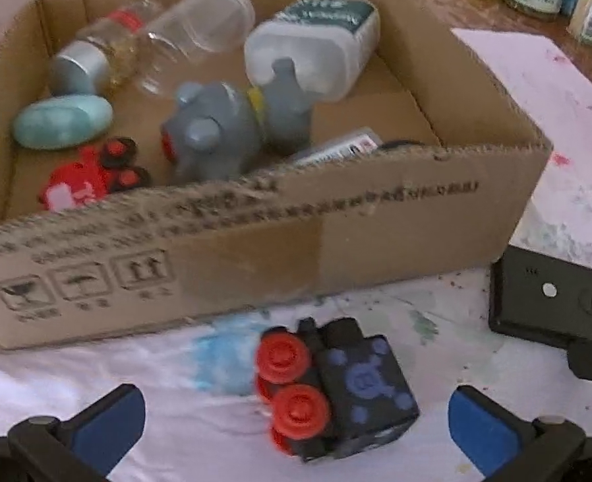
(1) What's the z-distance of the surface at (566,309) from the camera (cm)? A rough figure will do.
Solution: 21 cm or so.
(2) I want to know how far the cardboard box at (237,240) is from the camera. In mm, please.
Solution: Depth: 170 mm.
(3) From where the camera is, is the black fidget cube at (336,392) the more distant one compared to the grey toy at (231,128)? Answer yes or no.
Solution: no
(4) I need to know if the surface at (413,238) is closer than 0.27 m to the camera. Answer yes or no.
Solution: yes
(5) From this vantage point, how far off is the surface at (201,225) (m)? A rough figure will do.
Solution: It's about 0.16 m away.
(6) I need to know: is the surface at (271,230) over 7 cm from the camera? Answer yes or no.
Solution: yes
